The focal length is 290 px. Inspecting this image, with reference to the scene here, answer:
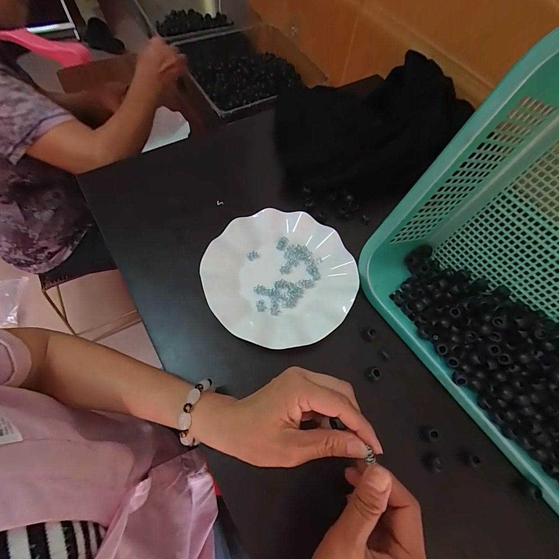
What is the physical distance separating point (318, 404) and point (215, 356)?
149 mm

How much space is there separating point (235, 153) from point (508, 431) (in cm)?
49.7

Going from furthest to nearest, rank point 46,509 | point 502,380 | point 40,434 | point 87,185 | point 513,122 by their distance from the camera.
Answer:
point 87,185, point 502,380, point 513,122, point 40,434, point 46,509

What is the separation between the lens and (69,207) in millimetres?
659

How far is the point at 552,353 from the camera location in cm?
30.2

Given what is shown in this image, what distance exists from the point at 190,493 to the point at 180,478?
22 mm

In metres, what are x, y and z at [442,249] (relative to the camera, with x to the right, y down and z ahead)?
(0.211, -0.039, 0.375)

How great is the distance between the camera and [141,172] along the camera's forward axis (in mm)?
454

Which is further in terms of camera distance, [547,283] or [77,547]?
[547,283]

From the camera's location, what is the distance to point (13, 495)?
159 mm

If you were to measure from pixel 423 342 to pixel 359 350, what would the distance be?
0.074m

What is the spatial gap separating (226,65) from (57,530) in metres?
0.914

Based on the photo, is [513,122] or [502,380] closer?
[513,122]

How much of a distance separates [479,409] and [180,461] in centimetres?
34.3

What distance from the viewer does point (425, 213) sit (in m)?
0.318

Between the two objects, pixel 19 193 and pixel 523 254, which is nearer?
pixel 523 254

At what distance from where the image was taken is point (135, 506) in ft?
0.811

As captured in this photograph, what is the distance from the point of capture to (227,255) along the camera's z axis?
0.375 metres

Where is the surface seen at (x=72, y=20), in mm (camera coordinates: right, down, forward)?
(-1019, -1272, 1427)

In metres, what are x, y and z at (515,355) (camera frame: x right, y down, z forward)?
(0.254, 0.081, 0.312)

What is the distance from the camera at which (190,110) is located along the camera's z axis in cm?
74.6

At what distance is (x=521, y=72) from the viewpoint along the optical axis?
0.206m

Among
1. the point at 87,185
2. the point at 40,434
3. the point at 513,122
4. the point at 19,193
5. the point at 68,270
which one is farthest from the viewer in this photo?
the point at 68,270
